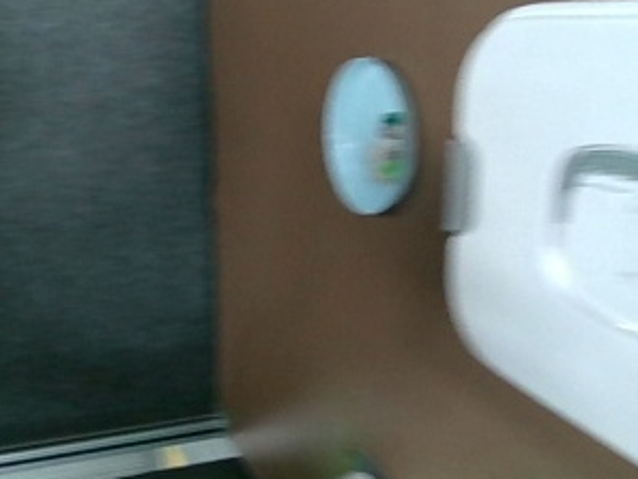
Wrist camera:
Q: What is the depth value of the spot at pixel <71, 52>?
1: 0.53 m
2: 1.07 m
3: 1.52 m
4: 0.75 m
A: 3: 1.52 m
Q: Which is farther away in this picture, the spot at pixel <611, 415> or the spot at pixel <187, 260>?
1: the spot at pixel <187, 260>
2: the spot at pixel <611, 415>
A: 1: the spot at pixel <187, 260>
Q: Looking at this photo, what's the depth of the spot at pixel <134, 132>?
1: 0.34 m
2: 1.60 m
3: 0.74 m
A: 2: 1.60 m
